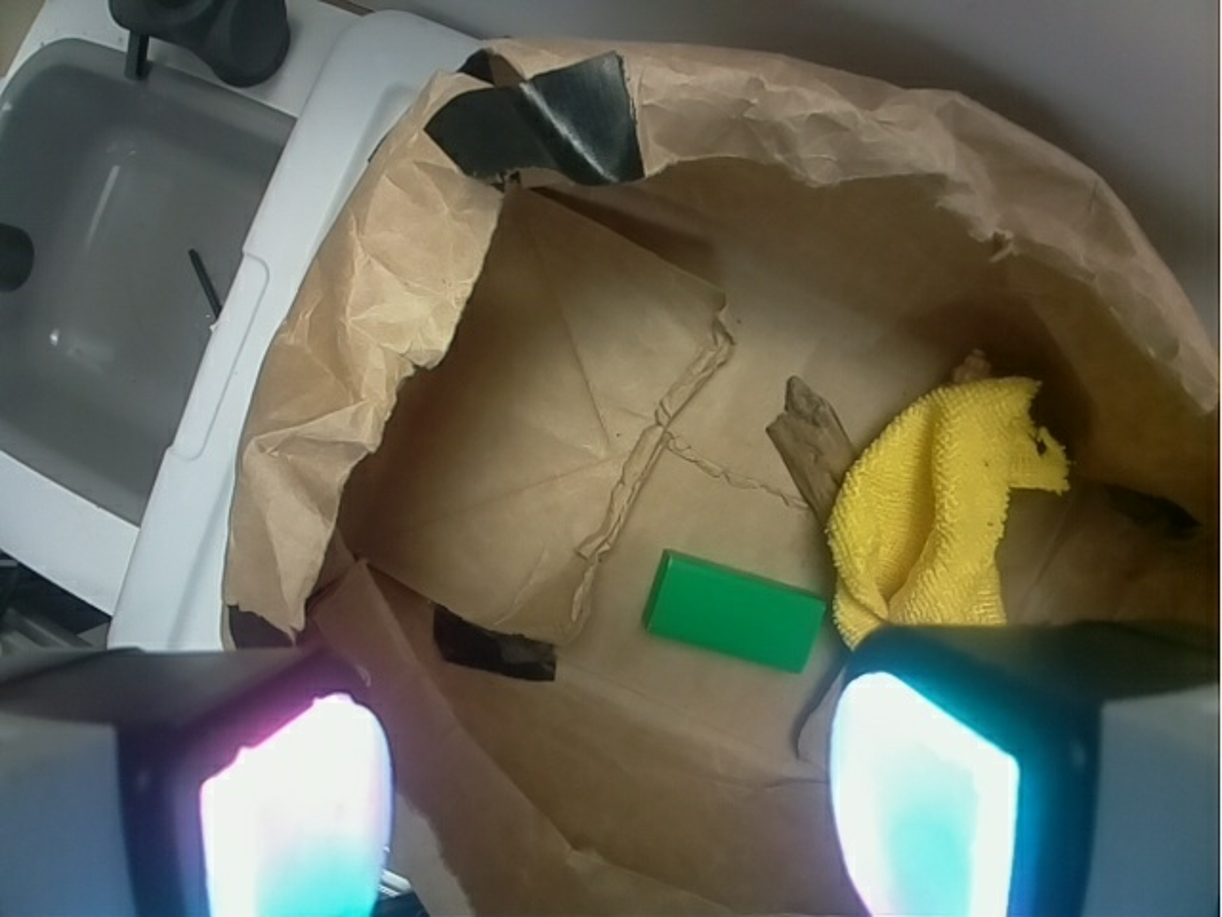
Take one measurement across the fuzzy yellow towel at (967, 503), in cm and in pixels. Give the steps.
Physical span ≈ 7.7 cm
Endpoints: (827, 524), (1070, 488)
Apparent span = √((1070 − 827)² + (524 − 488)²) = 246 px
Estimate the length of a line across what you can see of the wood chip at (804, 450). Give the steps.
Physical span ≈ 2.3 cm
Endpoints: (784, 462), (843, 430)
Apparent span = √((843 − 784)² + (462 − 430)²) = 67 px
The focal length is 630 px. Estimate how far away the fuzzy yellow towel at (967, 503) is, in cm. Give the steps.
Distance from the camera = focal length × physical span / apparent span = 630 × 7.7 / 246 = 19.7 cm
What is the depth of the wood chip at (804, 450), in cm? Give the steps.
Distance from the camera = focal length × physical span / apparent span = 630 × 2.3 / 67 = 21.6 cm
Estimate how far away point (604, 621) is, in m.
0.243
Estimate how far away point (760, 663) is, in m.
0.229
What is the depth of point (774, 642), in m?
0.228
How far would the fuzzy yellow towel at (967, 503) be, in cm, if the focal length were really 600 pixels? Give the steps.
Distance from the camera = focal length × physical span / apparent span = 600 × 7.7 / 246 = 18.8 cm
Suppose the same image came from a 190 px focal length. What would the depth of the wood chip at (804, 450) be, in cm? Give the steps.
Distance from the camera = focal length × physical span / apparent span = 190 × 2.3 / 67 = 6.5 cm
